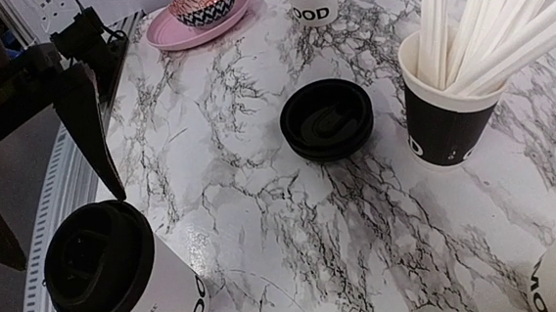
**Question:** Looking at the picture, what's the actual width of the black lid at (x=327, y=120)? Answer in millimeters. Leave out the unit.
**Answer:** 87

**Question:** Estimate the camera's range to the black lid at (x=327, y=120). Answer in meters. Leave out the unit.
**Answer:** 0.334

